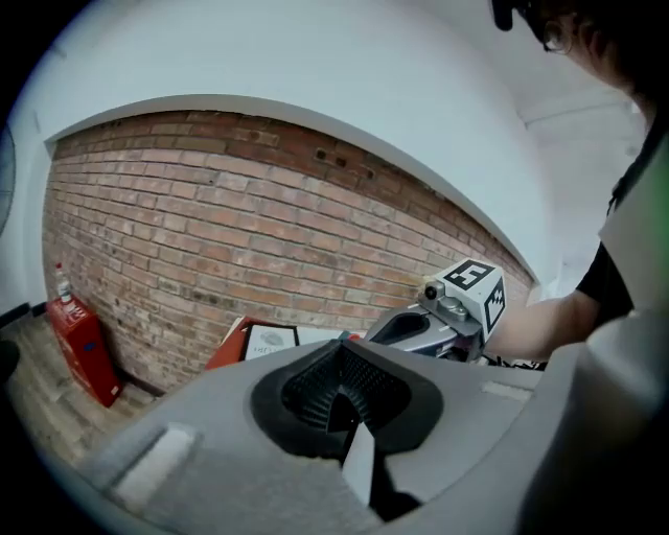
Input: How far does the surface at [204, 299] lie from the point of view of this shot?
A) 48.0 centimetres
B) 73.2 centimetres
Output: A) 48.0 centimetres
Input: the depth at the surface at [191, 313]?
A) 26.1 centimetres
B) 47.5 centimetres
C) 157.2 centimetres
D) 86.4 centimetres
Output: B) 47.5 centimetres
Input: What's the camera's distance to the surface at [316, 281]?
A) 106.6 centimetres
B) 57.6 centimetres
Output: B) 57.6 centimetres
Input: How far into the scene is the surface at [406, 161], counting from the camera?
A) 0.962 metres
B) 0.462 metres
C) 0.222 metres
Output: B) 0.462 metres
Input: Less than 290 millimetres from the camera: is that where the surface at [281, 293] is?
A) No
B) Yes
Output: A) No
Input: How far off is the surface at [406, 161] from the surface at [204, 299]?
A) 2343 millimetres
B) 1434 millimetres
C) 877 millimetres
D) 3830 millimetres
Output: C) 877 millimetres
